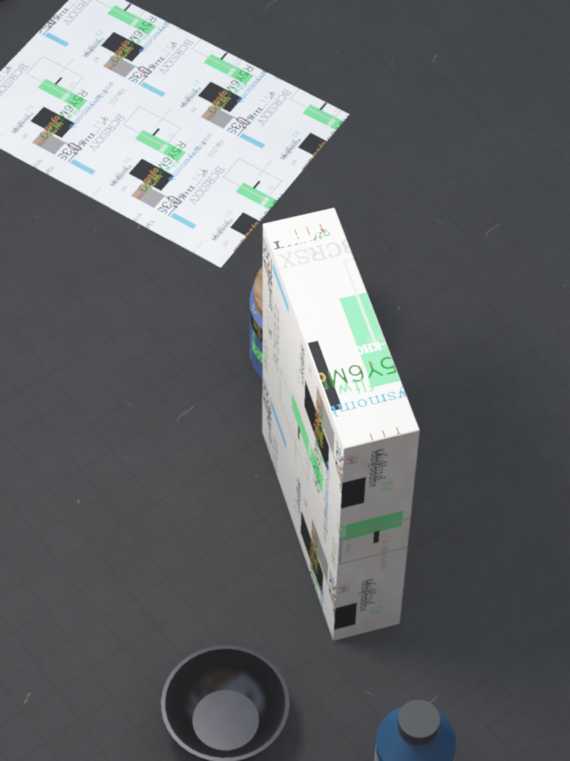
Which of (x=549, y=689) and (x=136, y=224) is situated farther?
(x=136, y=224)

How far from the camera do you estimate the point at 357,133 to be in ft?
7.13

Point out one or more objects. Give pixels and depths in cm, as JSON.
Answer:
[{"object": "box", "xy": [336, 423], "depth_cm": 165.8}, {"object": "bowl", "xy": [225, 704], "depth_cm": 184.8}]

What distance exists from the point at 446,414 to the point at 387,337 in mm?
92

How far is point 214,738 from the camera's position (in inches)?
72.11

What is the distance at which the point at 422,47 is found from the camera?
2232mm

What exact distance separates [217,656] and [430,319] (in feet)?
1.26

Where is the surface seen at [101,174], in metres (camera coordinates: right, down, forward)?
(-0.165, -0.185, 2.144)

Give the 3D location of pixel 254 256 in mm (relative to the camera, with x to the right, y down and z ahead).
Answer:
(-27, -109, 2095)

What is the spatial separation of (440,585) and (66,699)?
12.30 inches

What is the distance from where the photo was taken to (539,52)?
223.1 centimetres

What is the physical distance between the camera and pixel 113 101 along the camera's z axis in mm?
2192

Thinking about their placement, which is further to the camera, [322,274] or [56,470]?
[56,470]

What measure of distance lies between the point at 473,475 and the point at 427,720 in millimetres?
311

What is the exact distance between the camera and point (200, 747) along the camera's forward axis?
5.981 ft

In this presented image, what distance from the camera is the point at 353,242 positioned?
82.84 inches

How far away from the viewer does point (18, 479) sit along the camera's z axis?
196.4 centimetres

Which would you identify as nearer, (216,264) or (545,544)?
(545,544)
